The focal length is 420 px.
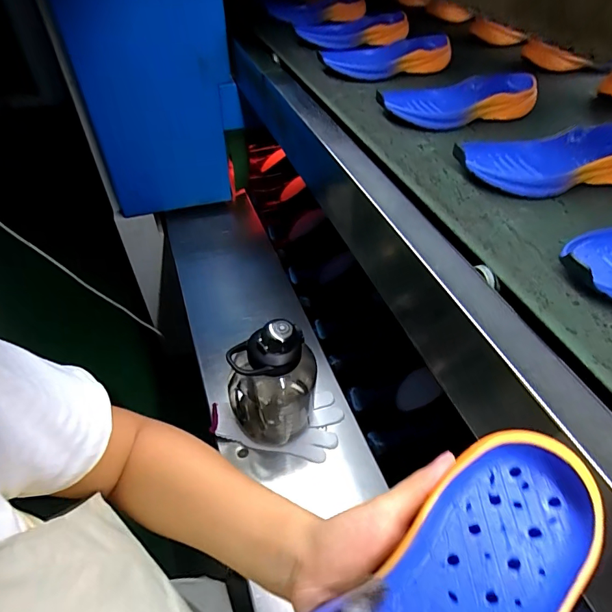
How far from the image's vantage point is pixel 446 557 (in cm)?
22.7

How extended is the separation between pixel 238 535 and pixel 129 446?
0.110 meters

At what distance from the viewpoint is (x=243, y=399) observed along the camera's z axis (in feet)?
2.418

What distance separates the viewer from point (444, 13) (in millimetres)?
1089

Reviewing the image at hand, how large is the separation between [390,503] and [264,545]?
8.6 cm

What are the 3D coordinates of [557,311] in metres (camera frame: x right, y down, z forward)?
(0.210, 0.005, 0.352)

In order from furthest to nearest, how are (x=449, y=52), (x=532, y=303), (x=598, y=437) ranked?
(x=449, y=52) > (x=532, y=303) > (x=598, y=437)

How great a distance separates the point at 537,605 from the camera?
20.7 cm

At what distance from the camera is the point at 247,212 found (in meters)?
1.180

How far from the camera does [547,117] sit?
26.84 inches

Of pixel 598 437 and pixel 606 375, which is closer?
pixel 598 437

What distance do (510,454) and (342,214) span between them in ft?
3.824

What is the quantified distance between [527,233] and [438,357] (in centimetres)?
34.3

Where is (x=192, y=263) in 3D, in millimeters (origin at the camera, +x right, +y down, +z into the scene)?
(-286, -108, 1062)

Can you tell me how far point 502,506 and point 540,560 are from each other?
2.9 centimetres

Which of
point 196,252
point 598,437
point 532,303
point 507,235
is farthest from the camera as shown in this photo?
point 196,252

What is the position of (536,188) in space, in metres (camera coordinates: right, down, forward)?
(0.261, -0.133, 0.477)

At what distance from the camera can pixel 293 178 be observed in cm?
139.6

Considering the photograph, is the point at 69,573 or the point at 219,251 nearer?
the point at 69,573

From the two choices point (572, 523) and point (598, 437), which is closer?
point (572, 523)

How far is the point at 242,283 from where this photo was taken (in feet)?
3.320

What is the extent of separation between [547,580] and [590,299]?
9.72 inches

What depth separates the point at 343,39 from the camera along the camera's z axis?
841 millimetres
